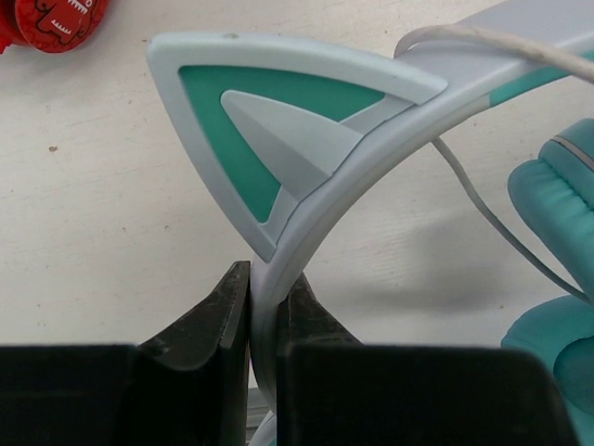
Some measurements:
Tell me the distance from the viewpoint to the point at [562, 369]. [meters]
0.169

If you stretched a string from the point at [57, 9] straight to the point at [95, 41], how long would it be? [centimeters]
5.8

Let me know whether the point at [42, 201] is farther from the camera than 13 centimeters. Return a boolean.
True

